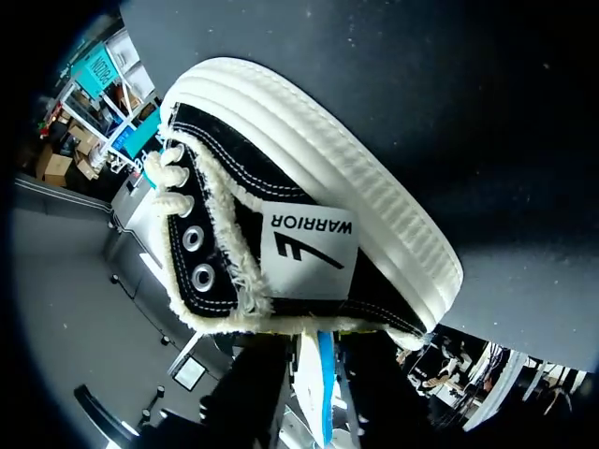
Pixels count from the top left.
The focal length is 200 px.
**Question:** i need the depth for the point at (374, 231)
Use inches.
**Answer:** Its depth is about 3 inches.

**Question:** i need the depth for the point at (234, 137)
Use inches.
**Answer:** Its depth is about 3 inches.

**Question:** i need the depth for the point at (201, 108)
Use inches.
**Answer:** Its depth is about 3 inches.

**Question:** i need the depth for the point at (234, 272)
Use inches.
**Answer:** Its depth is about 3 inches.

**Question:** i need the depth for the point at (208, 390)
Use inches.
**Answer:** Its depth is about 84 inches.

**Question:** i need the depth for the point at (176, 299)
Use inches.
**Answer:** Its depth is about 3 inches.

